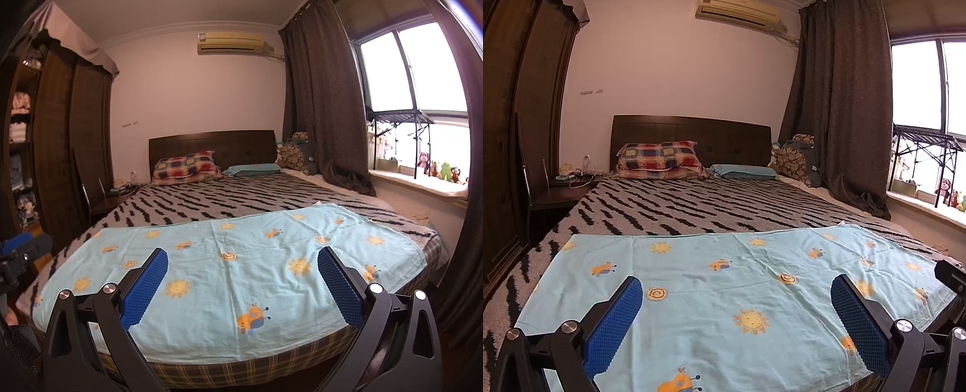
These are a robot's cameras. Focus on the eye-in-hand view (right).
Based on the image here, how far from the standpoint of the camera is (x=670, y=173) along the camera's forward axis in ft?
5.275

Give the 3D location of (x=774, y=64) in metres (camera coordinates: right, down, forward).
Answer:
(0.484, -1.342, 2.058)

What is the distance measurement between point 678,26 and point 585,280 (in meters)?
2.204

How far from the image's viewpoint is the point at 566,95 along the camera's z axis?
159.2 centimetres

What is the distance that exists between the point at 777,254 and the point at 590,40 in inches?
90.70

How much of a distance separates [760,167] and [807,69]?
110.7 cm

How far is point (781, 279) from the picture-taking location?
484 millimetres

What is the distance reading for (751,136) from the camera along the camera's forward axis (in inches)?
84.12

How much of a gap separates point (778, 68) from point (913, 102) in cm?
137.7

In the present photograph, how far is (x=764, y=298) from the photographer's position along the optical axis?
0.420 metres

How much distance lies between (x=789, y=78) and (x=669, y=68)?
1184 mm

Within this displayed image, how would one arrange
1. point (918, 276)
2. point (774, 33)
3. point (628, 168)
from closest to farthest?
point (918, 276) < point (628, 168) < point (774, 33)

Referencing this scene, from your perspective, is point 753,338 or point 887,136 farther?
point 887,136

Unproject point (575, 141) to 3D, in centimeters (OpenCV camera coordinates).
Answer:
(-131.0, -50.2, 171.0)

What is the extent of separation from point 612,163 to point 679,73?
96.8cm

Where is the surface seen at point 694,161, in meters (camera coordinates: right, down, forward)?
(-0.221, -0.260, 1.690)

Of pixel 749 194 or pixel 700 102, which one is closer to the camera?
pixel 749 194

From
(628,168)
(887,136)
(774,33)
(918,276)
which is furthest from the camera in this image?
(774,33)

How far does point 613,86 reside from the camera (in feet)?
5.615

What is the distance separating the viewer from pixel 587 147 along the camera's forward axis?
1.753 metres

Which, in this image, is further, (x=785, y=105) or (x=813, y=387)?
(x=785, y=105)

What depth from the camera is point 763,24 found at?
1.826 meters

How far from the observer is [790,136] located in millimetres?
2201
